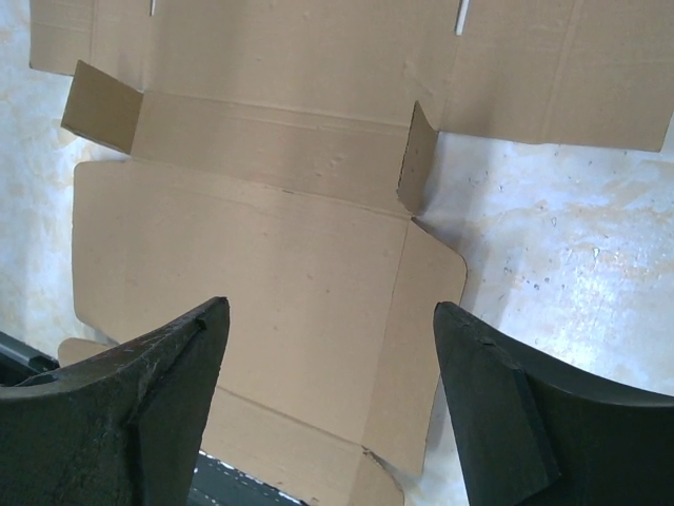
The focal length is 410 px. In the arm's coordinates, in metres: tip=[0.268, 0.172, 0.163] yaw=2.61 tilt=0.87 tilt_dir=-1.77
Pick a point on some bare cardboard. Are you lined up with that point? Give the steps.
Bare cardboard: pixel (263, 206)
Spot straight below the gripper: (408, 272)
Offset right in the image ≈ -0.114 m
Offset up in the image ≈ 0.048 m
Image right, in the arm's axes = (cos(yaw), sin(yaw)) = (cos(2.61), sin(2.61)) = (-0.862, 0.507)
Image up, in the arm's axes = (-sin(yaw), cos(yaw)) = (-0.507, -0.862)
Move = offset right × image right + offset up × image up = -0.114 × (-0.862, 0.507) + 0.048 × (-0.507, -0.862) = (0.074, -0.099) m
New position = tip + move = (0.268, 0.172) + (0.074, -0.099) = (0.342, 0.073) m
Distance to move = √(0.074² + (-0.099)²) = 0.124 m
Lined up (within 0.02 m)? 0.124 ≥ 0.02, so no
